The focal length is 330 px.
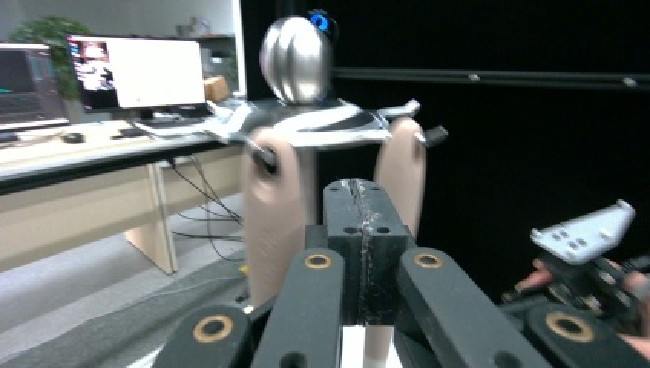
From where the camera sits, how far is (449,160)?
119.5 cm

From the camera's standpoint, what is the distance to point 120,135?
4.869 feet

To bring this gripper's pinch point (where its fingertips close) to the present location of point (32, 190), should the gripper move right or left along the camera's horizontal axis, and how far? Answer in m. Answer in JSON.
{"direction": "left", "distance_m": 1.101}

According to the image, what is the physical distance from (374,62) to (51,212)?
1.392 meters

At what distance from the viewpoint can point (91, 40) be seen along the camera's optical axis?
149.4cm

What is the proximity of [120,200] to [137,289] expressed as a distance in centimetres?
48.8

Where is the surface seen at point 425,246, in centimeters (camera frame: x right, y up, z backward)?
(41.6, -25.5, -134.8)

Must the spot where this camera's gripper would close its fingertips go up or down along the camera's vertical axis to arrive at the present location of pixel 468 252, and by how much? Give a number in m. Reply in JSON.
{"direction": "down", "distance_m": 0.251}

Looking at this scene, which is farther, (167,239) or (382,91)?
(167,239)

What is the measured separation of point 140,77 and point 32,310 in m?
1.191

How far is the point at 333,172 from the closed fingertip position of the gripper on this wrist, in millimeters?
1446

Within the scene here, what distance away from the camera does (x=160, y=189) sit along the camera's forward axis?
1573mm

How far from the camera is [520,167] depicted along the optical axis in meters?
1.055

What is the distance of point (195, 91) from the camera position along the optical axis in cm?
188.1

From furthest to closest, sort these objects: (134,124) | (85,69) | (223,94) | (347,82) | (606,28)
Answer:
(223,94) → (134,124) → (85,69) → (347,82) → (606,28)

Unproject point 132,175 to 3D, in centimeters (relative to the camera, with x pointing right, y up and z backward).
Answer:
(-85.4, 3.5, -148.0)

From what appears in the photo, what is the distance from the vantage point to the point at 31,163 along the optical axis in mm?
1125

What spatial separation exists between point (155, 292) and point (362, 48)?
1481 millimetres

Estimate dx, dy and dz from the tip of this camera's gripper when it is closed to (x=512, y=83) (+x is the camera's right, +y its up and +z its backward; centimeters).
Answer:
(56.2, 30.8, -88.2)

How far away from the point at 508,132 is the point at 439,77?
0.943ft

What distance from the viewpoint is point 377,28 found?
4.048 feet

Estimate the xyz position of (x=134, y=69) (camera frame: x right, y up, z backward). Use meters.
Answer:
(-0.940, 0.565, -1.638)

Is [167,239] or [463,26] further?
[167,239]

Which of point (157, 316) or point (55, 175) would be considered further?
point (157, 316)

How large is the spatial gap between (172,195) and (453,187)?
4.243ft

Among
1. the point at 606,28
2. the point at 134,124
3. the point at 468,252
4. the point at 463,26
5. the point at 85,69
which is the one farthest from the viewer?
the point at 134,124

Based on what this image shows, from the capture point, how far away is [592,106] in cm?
90.1
